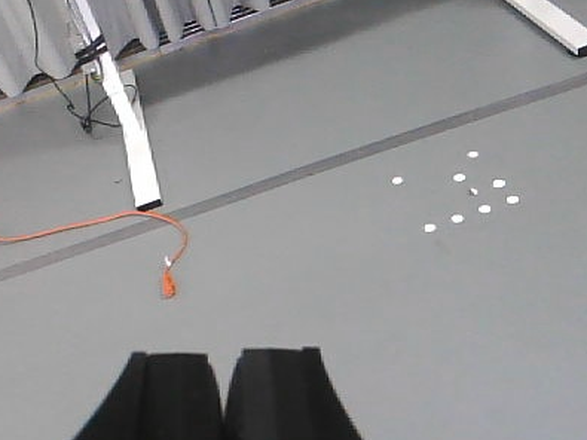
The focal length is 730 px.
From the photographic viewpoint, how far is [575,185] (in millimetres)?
1440

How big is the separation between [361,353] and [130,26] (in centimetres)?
143.1

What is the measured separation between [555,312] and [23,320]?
1.02m

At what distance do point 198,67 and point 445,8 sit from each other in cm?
71.2

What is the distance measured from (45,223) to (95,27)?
0.49 m

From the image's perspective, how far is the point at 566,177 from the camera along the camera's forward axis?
1.46 m

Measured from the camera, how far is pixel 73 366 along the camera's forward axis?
1365mm

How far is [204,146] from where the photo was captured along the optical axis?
1830mm

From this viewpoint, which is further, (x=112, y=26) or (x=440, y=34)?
(x=112, y=26)

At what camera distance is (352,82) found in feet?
6.20

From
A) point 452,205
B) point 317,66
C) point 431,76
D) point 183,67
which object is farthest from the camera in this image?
point 183,67

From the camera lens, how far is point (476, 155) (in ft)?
5.15

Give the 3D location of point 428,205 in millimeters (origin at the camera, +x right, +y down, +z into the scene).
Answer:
(266, -28, 1486)

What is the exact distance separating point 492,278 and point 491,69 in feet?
2.22

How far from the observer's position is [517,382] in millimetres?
1151

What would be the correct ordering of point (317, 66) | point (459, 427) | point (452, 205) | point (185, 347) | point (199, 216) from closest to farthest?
point (459, 427) < point (185, 347) < point (452, 205) < point (199, 216) < point (317, 66)

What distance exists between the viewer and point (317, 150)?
67.15 inches

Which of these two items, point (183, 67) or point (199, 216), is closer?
point (199, 216)

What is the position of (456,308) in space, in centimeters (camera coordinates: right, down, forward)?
(27.5, 15.0, 128.0)

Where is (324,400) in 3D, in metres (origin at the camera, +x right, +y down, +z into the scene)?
(0.005, 0.031, 0.127)

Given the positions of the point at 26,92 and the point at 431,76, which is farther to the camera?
the point at 26,92

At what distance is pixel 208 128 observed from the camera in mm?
1887

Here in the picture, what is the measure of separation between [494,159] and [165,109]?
0.91m
